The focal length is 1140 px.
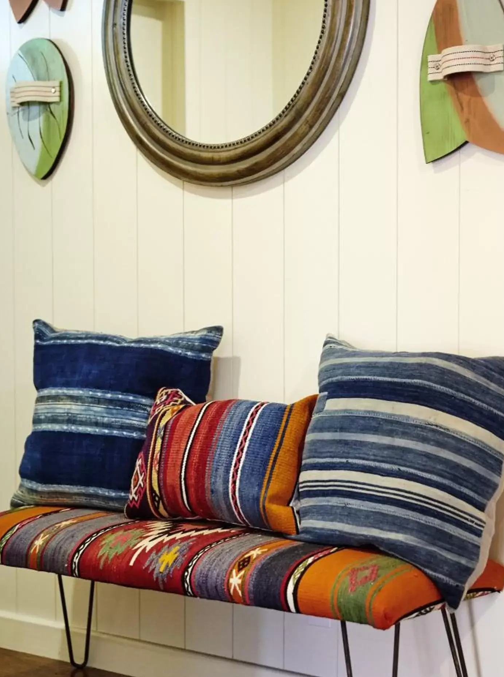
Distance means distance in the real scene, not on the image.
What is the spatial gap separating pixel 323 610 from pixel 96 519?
2.58 ft

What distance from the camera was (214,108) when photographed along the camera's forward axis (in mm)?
2957

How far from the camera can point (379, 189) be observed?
270 centimetres

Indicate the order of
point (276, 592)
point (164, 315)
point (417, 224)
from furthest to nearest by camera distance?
point (164, 315) > point (417, 224) > point (276, 592)

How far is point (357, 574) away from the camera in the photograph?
2134mm

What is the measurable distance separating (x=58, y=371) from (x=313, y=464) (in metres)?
0.84

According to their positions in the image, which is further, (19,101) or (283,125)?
(19,101)

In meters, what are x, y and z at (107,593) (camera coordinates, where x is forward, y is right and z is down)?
(3.25, -0.41, 0.72)

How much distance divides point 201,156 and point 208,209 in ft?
0.48

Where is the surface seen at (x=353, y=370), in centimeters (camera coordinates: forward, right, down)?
(246, 22, 7)

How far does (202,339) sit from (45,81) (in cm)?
98

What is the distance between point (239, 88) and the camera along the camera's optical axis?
290cm

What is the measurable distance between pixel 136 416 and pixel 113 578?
1.70 ft

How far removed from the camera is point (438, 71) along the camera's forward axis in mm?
2537

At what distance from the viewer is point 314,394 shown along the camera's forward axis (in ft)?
9.12

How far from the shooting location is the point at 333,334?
276 centimetres

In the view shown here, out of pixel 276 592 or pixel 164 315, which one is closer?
pixel 276 592

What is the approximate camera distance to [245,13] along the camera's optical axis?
2.89m

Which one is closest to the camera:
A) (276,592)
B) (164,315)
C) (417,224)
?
(276,592)

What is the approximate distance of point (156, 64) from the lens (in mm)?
3068

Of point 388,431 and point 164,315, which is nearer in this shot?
point 388,431

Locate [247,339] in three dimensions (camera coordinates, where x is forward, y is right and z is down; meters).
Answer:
(2.96, -0.01, 0.00)

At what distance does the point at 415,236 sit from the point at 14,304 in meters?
1.39
